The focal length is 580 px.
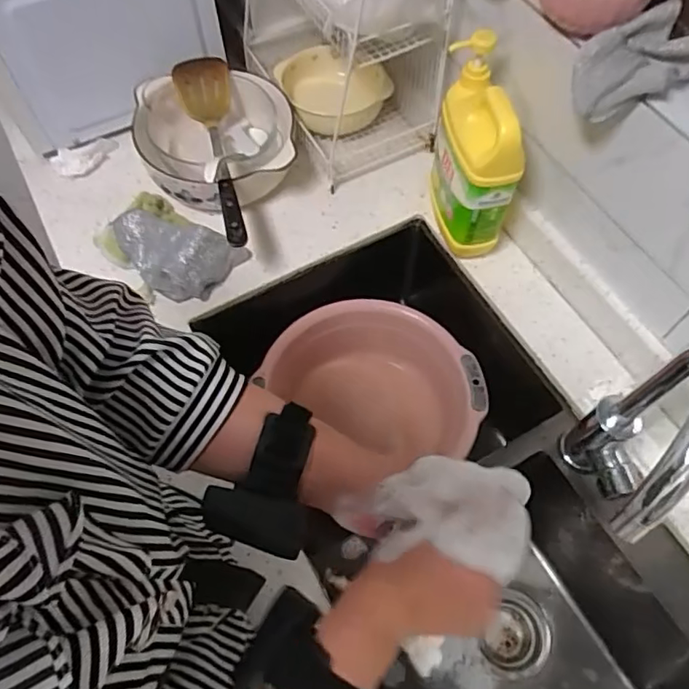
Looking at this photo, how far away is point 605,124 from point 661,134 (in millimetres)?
62

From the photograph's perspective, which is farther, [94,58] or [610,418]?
[94,58]

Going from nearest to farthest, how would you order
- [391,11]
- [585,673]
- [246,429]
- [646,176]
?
[246,429] → [646,176] → [391,11] → [585,673]

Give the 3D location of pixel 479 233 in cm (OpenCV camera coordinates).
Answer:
(17.2, -14.1, 73.2)

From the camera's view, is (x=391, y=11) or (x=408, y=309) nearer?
(x=391, y=11)

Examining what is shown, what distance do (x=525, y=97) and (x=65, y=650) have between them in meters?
0.69

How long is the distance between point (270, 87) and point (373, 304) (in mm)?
356

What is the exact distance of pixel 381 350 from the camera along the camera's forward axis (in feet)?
3.02

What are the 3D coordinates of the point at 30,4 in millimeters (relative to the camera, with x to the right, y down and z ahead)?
(-392, -425, 717)

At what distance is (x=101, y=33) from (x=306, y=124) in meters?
0.31

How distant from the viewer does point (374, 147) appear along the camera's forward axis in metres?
0.88

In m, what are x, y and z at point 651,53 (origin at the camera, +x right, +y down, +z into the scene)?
(0.303, -0.287, 0.568)

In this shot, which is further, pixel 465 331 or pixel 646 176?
pixel 465 331

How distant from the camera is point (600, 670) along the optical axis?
75.0 centimetres

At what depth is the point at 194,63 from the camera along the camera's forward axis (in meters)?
0.84

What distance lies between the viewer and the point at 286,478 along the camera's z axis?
1.273 ft

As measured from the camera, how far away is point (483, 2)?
687mm

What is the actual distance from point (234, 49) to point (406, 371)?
2.058 ft

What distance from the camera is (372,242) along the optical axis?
832mm

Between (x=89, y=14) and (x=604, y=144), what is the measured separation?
0.68m

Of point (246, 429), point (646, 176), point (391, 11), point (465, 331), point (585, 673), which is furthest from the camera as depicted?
point (465, 331)

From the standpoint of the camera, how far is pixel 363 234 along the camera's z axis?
82.3 cm

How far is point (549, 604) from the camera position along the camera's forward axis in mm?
814
